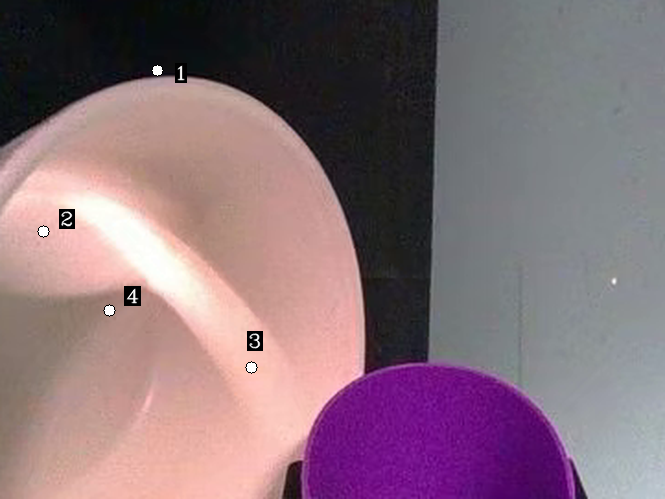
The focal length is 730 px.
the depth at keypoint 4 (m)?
Approximately 0.229 metres.
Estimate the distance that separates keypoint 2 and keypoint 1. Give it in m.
Approximately 0.083 metres.
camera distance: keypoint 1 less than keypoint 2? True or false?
False.
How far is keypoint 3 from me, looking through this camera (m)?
Approximately 0.235 metres.
